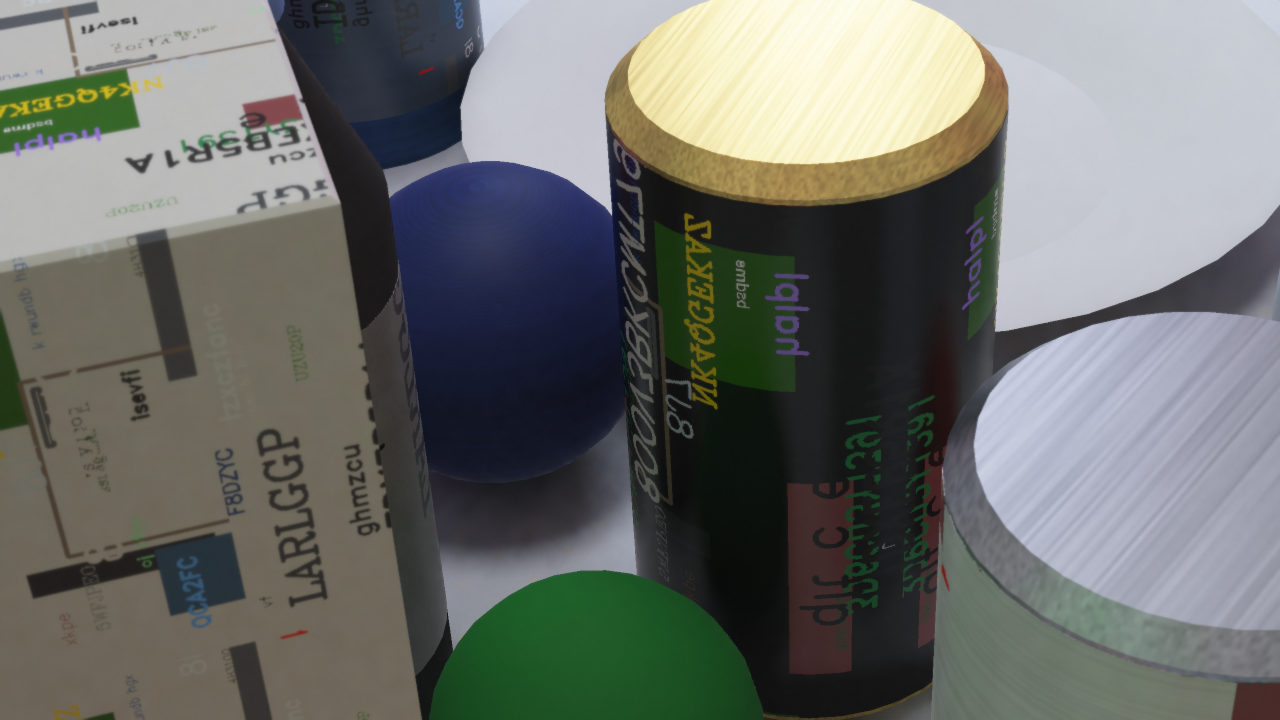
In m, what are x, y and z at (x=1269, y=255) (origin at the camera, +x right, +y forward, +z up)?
(0.149, 0.518, 0.025)

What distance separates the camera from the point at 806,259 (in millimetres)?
339

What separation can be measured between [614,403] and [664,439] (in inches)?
2.62

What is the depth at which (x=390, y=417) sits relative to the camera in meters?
0.37

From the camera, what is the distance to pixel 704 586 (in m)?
0.39

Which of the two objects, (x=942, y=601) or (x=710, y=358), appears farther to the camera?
(x=710, y=358)

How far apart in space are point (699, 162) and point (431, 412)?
112 millimetres

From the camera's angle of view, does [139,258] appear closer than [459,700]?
Yes

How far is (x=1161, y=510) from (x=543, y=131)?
29.4 centimetres

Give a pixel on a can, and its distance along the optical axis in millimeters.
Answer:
[804, 323], 347 millimeters

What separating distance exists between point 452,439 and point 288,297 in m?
0.20

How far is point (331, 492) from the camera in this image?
0.25m

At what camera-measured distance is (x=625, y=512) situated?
1.498 ft

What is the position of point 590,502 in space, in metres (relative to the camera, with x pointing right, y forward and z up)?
(-0.010, 0.460, -0.030)

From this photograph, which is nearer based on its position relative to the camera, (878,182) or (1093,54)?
(878,182)

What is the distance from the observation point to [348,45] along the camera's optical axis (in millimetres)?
546

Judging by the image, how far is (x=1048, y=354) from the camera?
1.025ft

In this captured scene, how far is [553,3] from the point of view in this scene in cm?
59.5
